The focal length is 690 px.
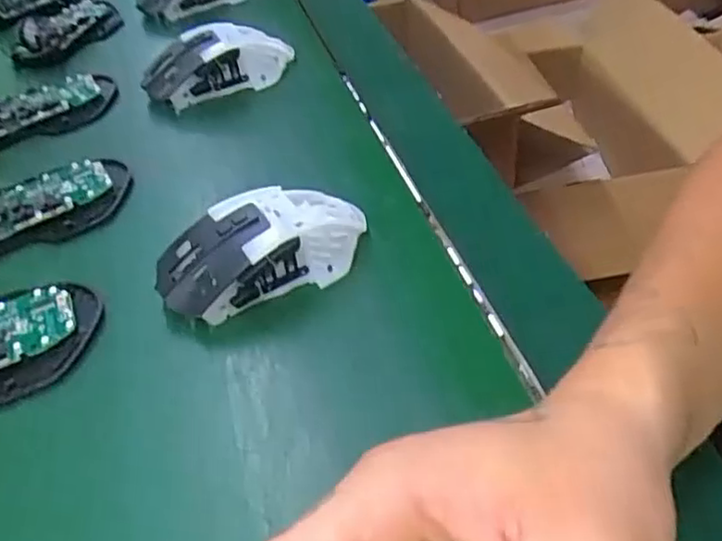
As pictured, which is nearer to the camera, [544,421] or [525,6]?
[544,421]

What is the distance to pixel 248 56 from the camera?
0.504m

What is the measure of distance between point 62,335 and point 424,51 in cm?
110.3

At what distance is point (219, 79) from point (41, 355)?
0.812 ft

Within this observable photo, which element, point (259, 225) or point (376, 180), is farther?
point (376, 180)

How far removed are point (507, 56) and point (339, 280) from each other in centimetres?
130.3

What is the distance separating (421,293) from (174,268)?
13.0cm

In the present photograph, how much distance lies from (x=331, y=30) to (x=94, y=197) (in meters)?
0.247

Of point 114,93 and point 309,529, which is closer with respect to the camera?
point 309,529

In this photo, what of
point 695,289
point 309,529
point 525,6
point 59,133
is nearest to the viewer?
point 309,529

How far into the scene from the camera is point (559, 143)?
1.145m

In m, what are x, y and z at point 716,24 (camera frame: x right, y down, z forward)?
(0.942, -0.650, 1.832)

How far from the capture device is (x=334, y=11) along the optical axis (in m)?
0.564

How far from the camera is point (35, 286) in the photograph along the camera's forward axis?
1.217 feet

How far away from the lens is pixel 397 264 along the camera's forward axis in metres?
0.378

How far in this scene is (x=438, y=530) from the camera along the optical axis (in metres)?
0.173

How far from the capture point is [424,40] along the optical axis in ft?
4.241

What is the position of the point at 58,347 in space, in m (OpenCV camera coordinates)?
(-0.149, 0.038, 0.340)

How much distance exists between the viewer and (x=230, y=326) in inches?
13.66

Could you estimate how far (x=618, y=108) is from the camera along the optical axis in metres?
1.730

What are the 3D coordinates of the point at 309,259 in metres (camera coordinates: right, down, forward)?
(-0.026, -0.005, 0.357)

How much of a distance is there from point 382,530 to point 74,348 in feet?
0.748

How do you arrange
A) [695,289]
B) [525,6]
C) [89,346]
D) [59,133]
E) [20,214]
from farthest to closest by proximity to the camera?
1. [525,6]
2. [59,133]
3. [20,214]
4. [89,346]
5. [695,289]
